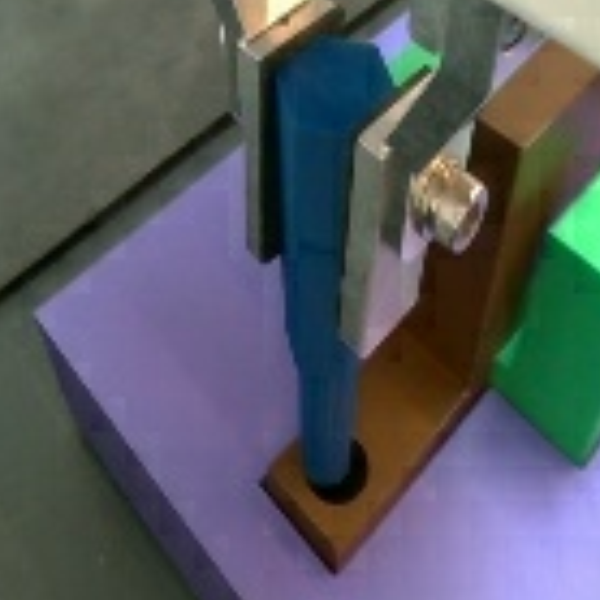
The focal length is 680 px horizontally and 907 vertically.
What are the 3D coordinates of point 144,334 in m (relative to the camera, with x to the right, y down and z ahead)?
(-0.055, 0.009, 0.239)

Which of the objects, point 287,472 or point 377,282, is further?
point 287,472

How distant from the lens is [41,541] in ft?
0.843

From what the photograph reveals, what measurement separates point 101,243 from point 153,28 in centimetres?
9.0

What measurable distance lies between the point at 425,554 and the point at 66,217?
225 mm

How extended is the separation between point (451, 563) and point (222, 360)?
0.300 feet

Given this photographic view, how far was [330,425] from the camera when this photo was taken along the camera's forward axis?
0.180 m

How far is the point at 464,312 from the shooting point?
0.649 feet

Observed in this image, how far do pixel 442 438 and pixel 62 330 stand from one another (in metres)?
0.136

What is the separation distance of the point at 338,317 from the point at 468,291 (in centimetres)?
5.9

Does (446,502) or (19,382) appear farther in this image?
(19,382)

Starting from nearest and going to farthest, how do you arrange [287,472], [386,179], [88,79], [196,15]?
[386,179], [287,472], [88,79], [196,15]

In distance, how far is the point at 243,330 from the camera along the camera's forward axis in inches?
9.45

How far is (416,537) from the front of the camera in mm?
198

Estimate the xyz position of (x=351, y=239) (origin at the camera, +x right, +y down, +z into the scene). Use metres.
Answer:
(0.010, -0.008, 0.128)

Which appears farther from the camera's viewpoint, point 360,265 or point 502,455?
point 502,455

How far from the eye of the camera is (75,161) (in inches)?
13.38

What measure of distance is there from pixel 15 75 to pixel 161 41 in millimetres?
76

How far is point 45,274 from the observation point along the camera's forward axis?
13.12 inches

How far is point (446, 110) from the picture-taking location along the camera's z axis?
11.1 cm

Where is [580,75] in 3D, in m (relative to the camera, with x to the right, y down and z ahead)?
(0.071, -0.042, 0.178)

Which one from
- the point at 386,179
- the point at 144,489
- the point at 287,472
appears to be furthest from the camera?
the point at 144,489

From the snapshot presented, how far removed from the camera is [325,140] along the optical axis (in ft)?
0.413
